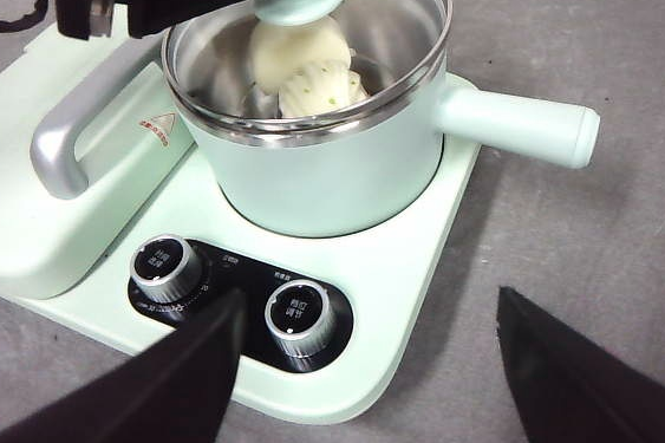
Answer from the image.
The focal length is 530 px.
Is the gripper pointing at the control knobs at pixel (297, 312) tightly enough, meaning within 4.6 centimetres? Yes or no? No
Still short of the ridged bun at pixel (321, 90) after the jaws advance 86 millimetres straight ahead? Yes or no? Yes
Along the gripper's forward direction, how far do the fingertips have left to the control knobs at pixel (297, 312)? 11.7 centimetres
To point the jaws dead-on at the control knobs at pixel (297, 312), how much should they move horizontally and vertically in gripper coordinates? Left: 3.6 centimetres, down: 8.4 centimetres
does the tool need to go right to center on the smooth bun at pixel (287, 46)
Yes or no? No
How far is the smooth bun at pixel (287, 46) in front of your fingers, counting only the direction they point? 22.6 centimetres
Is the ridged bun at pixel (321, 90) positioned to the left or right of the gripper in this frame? Left
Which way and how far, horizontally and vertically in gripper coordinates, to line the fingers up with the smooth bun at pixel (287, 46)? Left: 4.9 centimetres, up: 3.0 centimetres
